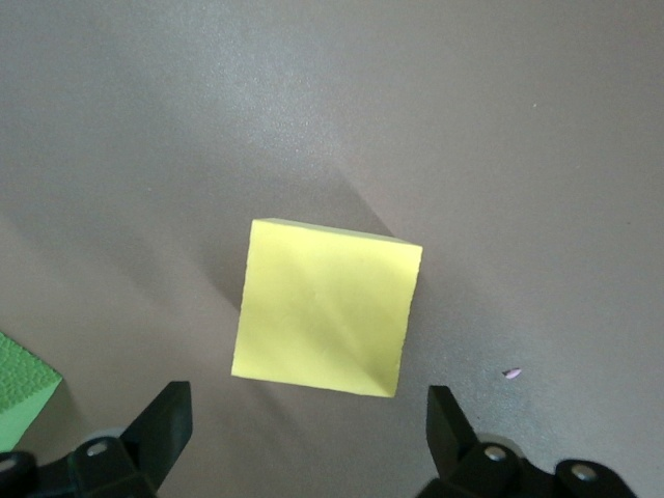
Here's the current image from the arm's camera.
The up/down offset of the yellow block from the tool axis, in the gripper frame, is 4.8 cm up.
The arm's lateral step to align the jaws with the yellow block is 0.8 cm to the right.
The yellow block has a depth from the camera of 15.0 cm.
